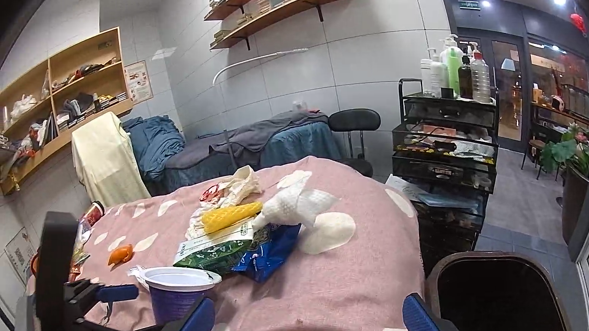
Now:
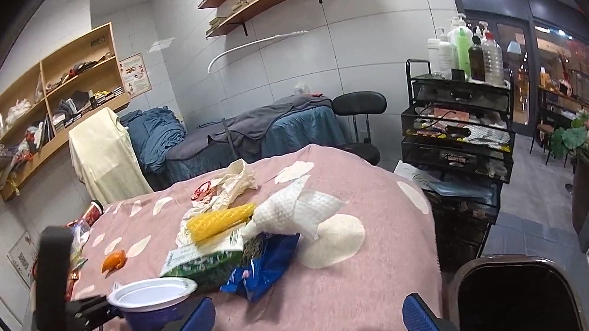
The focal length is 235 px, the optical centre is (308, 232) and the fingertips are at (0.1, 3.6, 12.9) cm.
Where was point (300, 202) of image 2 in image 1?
[302, 197]
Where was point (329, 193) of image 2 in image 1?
[325, 191]
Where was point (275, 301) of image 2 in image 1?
[278, 282]
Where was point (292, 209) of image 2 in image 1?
[295, 202]
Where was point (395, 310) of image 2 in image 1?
[380, 284]
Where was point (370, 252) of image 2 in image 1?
[359, 240]
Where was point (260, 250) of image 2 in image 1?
[267, 238]
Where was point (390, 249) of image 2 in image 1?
[376, 239]
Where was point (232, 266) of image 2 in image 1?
[242, 252]
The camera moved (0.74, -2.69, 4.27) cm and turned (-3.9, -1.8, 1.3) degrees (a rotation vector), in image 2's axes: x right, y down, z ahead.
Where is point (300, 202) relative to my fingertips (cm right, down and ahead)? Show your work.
Same point in image 1: (302, 197)
Lens distortion: small
Without the rotation = (302, 197) rotated by (3.9, 1.8, -1.3) degrees = (308, 181)
Shift in y = 181 - 202 = -21 px
Pixels from centre = 181 - 232 = -51 px
Depth = (focal length × move down - pixels from centre × move ahead) / shift = (235 × (-2.69) - (-51) × 4.27) / (-21) = (-632.15 - (-217.77)) / (-21) = -414.38 / (-21) = 19.7 cm
Right of the camera = (x - centre x) × depth / focal length = (300 - 308) × 19.7 / 235 = -0.7 cm
Down from the camera = (y - centre y) × depth / focal length = (202 - 232) × 19.7 / 235 = -2.5 cm
From the fingertips = (right, down, depth) - fingertips = (-0.7, -2.5, 19.7) - (0.1, 3.6, 12.9) = (-0.8, -6.1, 6.8) cm
Would the fingertips close on that exact spot? no
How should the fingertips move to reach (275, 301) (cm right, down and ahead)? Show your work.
Same point in image 1: (278, 282)
Lens distortion: small
Without the rotation = (278, 282) rotated by (3.9, 1.8, -1.3) degrees = (287, 266)
Shift in y = 266 - 301 = -35 px
Pixels from centre = 266 - 232 = 34 px
Depth = (focal length × move down - pixels from centre × move ahead) / shift = (235 × (-2.69) - 34 × 4.27) / (-35) = (-632.15 - 145.18) / (-35) = -777.33 / (-35) = 22.2 cm
Right of the camera ≈ -3.3 cm
Down from the camera ≈ 6.8 cm
From the fingertips = (right, down, depth) - fingertips = (-3.3, 6.8, 22.2) - (0.1, 3.6, 12.9) = (-3.4, 3.2, 9.3) cm
Would the fingertips close on that exact spot? no
